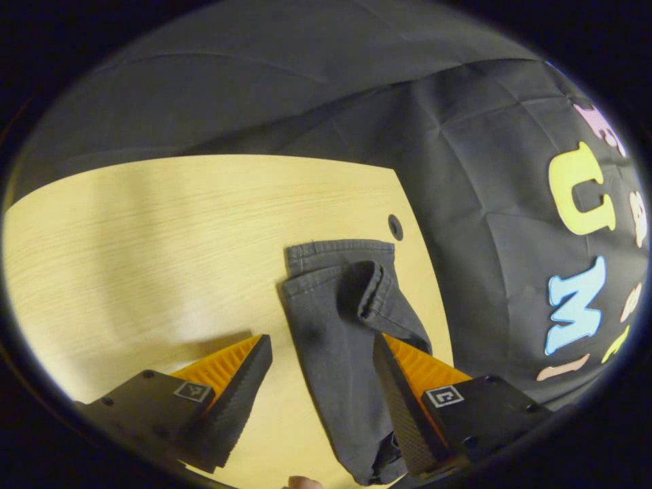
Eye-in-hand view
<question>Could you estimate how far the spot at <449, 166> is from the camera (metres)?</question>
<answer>Depth: 0.708 m.</answer>
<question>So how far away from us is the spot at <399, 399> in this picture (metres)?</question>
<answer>About 0.070 m.</answer>
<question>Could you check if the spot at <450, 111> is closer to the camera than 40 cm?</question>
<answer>Nope</answer>
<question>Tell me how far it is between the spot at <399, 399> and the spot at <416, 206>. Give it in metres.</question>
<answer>Looks like 0.841 m.</answer>
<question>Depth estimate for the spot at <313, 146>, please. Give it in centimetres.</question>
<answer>Depth: 106.1 cm.</answer>
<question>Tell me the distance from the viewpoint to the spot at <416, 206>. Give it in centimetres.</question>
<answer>Roughly 80.2 cm.</answer>
